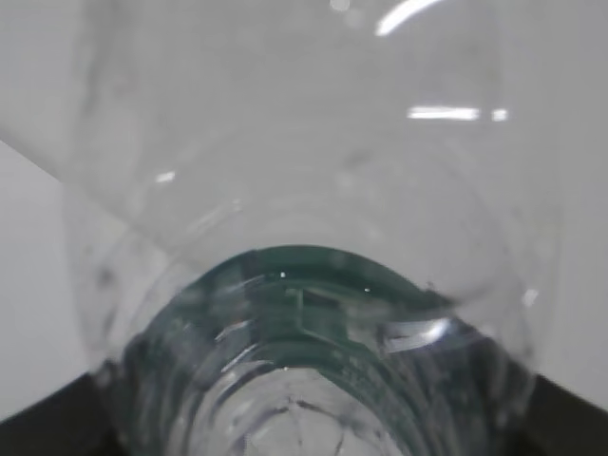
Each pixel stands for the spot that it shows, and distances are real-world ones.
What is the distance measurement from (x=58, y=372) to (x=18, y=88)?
0.311 metres

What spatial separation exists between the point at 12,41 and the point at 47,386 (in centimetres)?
34.3

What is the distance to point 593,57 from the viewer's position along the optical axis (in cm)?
36.5

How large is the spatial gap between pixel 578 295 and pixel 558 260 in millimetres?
44

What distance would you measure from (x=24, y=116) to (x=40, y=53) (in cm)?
6.8

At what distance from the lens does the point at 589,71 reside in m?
0.368

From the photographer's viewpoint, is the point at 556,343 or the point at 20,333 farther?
the point at 556,343

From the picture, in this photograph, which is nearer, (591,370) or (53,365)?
(53,365)

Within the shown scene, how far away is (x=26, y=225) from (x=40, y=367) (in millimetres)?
150

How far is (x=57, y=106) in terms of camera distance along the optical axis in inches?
18.40

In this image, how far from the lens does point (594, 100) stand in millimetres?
372

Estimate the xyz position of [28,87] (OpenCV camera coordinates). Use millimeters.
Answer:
(-275, -122, 466)

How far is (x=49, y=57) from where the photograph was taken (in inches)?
17.83

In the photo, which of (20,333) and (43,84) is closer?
(20,333)

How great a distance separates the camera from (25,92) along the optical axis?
1.538ft

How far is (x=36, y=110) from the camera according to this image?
0.473m

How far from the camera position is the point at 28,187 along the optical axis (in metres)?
0.442

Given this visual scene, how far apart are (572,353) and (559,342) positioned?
1.7 cm

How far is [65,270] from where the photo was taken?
1.237 ft

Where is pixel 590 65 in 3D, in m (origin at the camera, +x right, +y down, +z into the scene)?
(0.221, -0.114, 0.366)

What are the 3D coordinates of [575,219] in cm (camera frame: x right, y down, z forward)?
(22.9, 0.7, 40.1)
